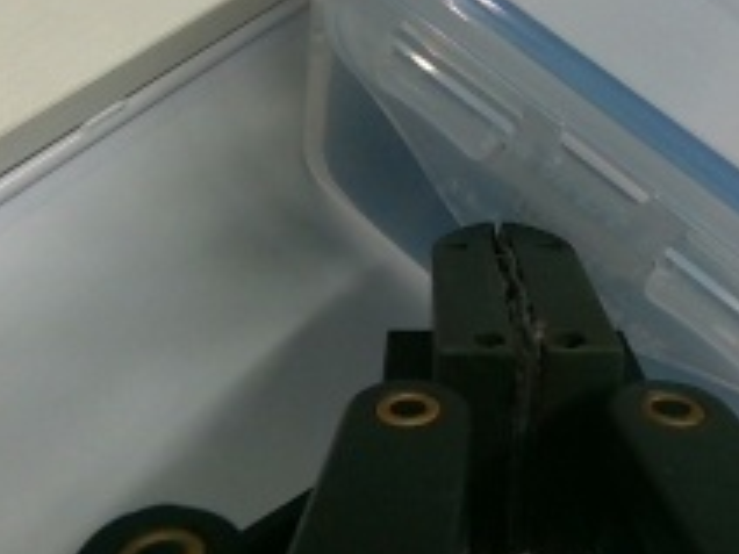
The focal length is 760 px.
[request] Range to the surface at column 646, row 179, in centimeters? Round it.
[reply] Around 8 cm
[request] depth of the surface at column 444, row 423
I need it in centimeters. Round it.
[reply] Around 7 cm
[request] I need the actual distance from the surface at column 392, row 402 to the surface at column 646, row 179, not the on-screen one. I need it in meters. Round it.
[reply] Around 0.04 m
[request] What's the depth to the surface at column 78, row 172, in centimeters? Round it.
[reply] Around 15 cm
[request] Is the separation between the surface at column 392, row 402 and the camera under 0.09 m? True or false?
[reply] True
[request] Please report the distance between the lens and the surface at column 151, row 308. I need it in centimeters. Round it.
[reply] Around 14 cm
